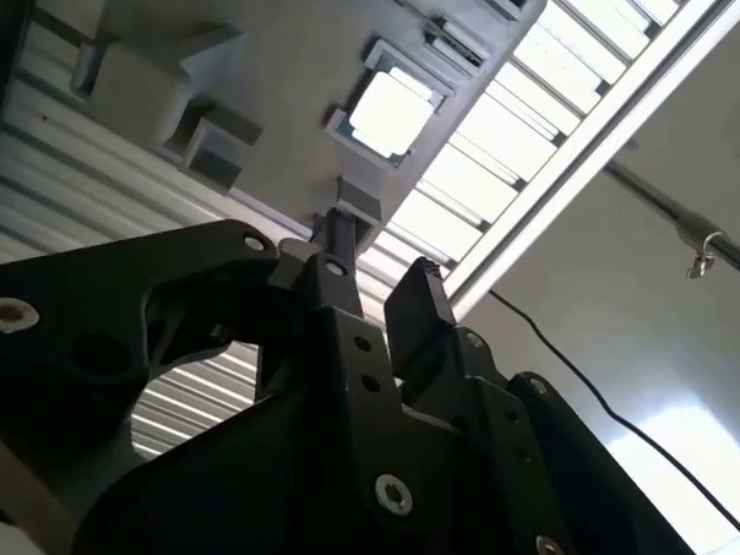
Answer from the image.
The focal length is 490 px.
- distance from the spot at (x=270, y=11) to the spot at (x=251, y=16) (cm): 1.1
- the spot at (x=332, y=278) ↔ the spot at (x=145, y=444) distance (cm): 46.6
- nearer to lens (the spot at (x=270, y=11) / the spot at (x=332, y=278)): spot at (x=332, y=278)
